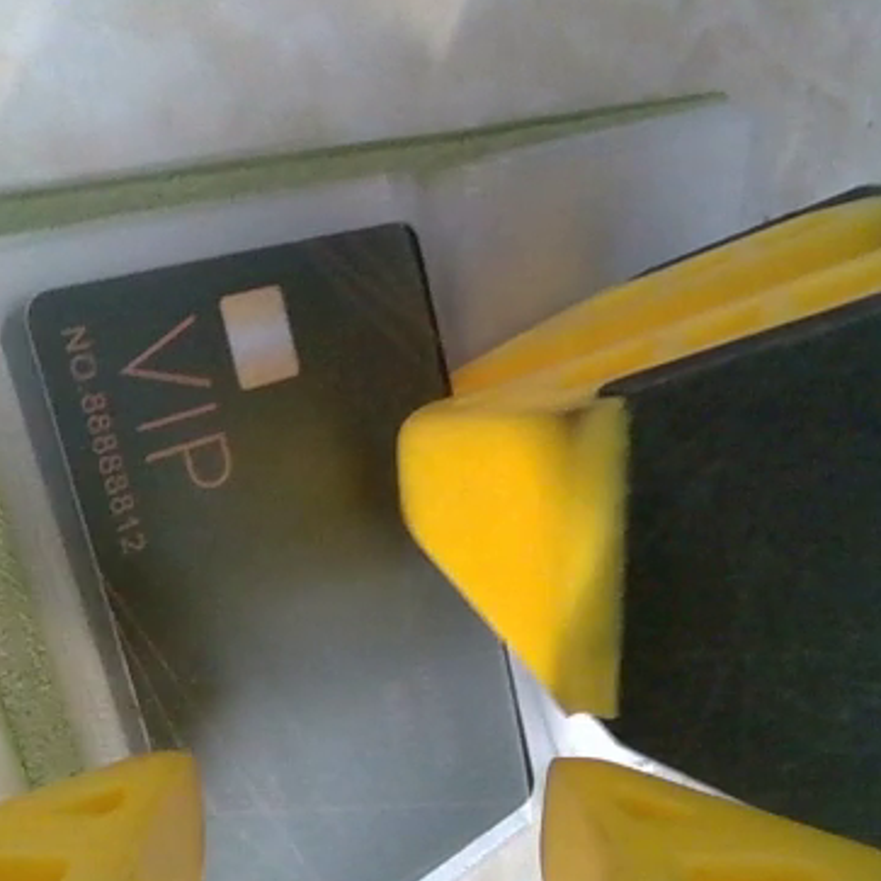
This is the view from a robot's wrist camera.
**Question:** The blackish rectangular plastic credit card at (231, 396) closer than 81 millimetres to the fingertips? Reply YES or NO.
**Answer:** YES

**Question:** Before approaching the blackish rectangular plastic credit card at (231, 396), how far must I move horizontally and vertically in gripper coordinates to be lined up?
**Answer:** left by 17 millimetres, up by 29 millimetres

